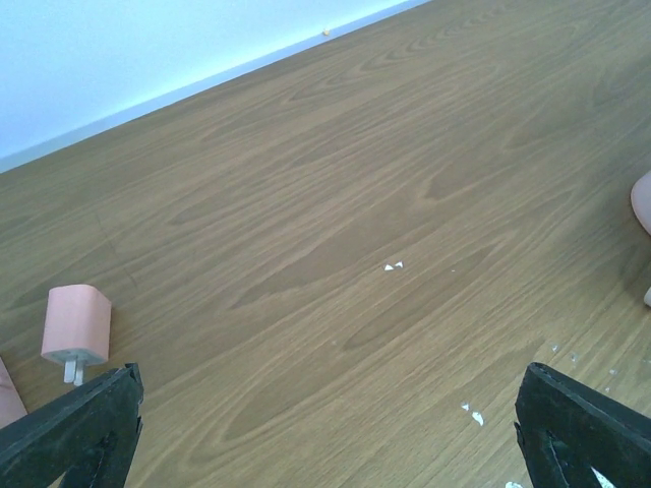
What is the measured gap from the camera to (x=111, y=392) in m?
0.080

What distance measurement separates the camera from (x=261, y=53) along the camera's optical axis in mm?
441

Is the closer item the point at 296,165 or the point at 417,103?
the point at 296,165

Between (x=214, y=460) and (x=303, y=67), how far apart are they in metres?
0.378

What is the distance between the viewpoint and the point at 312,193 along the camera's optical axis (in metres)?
0.350

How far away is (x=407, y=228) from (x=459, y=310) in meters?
0.080

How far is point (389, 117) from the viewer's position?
0.403 meters

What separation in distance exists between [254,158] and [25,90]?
0.191 m

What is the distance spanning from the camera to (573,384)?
0.269ft

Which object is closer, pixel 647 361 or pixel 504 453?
pixel 504 453

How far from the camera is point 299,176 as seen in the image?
35.8 cm

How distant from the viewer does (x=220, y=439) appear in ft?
0.828

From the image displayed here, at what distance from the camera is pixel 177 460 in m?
0.245

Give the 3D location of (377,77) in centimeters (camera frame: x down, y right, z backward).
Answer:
(-18.5, 5.8, -43.1)

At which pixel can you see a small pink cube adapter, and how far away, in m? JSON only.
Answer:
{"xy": [75, 323], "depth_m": 0.240}

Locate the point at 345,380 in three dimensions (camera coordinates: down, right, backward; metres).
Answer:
(0.092, 0.015, -0.276)

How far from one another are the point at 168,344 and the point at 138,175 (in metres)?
0.157
